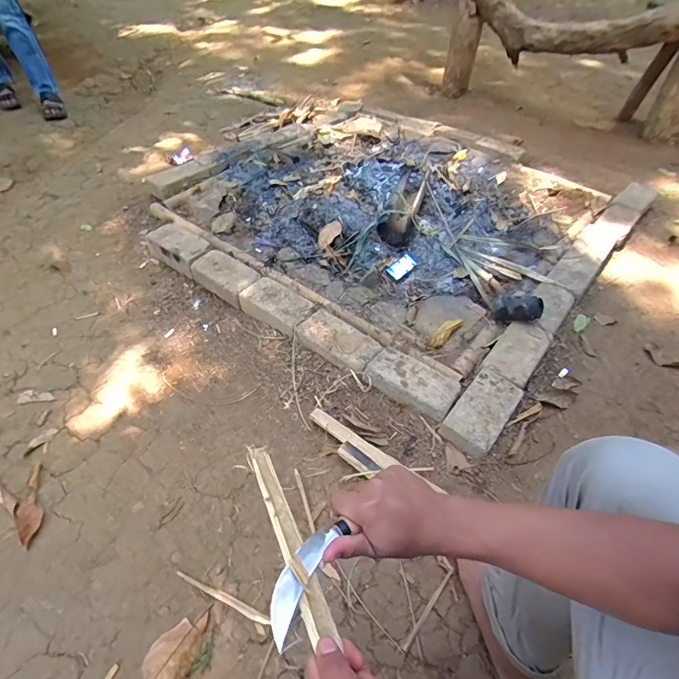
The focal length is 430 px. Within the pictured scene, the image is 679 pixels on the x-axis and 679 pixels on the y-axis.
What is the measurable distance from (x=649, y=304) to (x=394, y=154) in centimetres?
120.8

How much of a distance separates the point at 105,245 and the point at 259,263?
0.59 metres

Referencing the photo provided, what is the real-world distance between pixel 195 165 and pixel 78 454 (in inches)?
48.18

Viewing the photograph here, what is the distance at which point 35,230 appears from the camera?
5.060 feet

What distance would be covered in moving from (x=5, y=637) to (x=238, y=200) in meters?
1.38

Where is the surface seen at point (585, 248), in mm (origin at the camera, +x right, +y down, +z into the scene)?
(795, -294, 1386)

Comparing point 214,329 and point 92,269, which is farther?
point 92,269

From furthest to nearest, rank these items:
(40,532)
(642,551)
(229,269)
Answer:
(229,269) → (40,532) → (642,551)

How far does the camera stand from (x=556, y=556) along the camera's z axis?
36.9 cm

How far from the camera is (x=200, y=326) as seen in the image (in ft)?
3.99

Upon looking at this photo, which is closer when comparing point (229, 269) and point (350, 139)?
point (229, 269)

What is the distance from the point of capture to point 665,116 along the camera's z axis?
2172 millimetres

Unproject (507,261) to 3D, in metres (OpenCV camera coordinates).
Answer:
(0.533, -0.248, 1.362)

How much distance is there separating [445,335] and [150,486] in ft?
2.50

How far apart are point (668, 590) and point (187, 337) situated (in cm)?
110.8

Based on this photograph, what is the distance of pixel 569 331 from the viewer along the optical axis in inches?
46.98

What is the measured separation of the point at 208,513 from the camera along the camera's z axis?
33.57 inches

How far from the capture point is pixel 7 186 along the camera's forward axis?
180.8cm

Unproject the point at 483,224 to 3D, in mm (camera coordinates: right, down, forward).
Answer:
(535, -427, 1598)

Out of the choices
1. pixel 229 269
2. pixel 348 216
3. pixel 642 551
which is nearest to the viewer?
pixel 642 551

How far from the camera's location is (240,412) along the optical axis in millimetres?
1017

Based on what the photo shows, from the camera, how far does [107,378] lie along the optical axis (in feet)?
3.55
